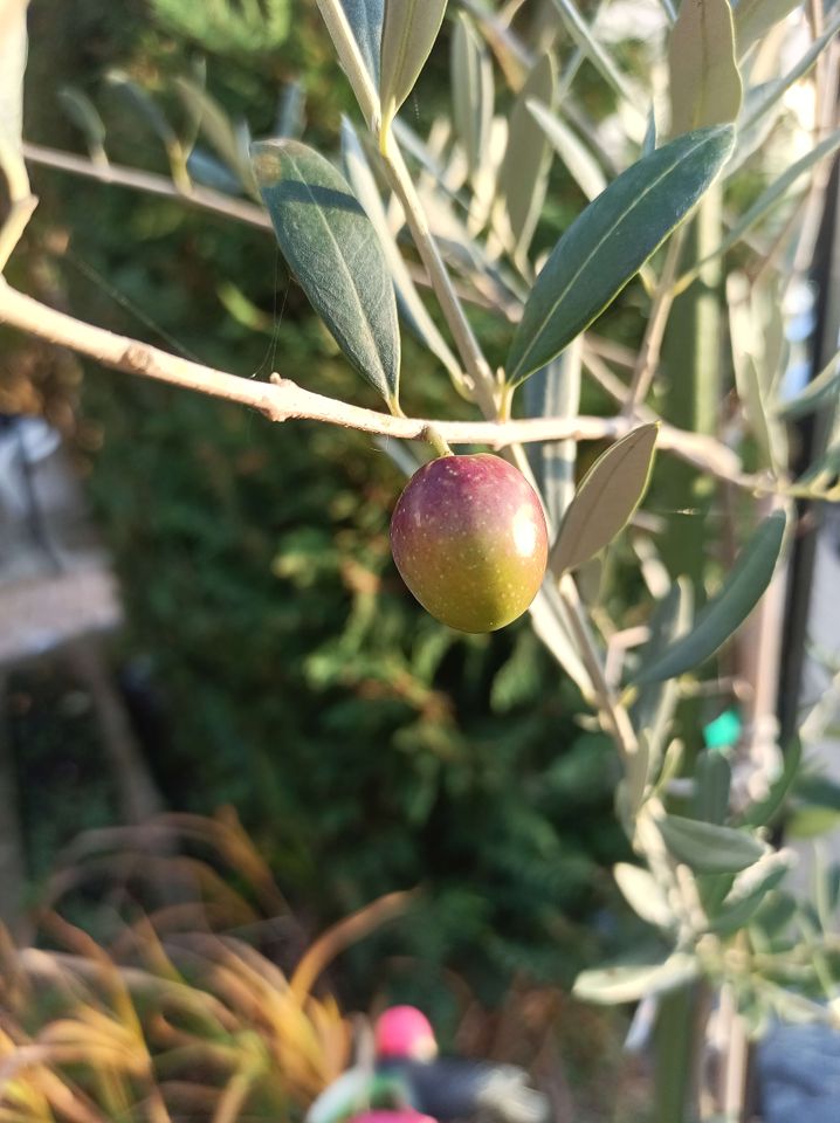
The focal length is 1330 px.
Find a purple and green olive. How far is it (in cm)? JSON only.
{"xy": [470, 542], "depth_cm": 15.1}
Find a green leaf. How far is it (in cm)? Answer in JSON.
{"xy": [393, 253], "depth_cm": 20.5}
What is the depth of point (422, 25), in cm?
16.1
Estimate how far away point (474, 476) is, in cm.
15.1
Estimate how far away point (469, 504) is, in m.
0.15
